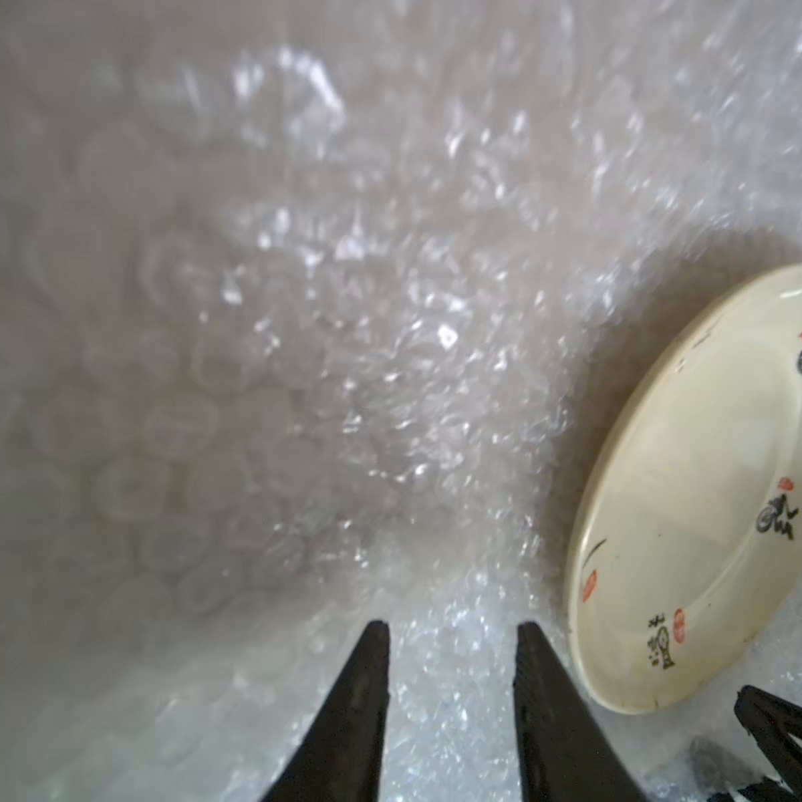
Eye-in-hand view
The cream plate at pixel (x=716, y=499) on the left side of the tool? Nope
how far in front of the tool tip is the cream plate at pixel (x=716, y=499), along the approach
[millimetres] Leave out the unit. 77
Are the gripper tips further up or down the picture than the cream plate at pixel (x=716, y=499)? Down
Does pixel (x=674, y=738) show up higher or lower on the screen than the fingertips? Lower
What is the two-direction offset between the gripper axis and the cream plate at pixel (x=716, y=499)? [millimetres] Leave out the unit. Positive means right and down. 105, 26
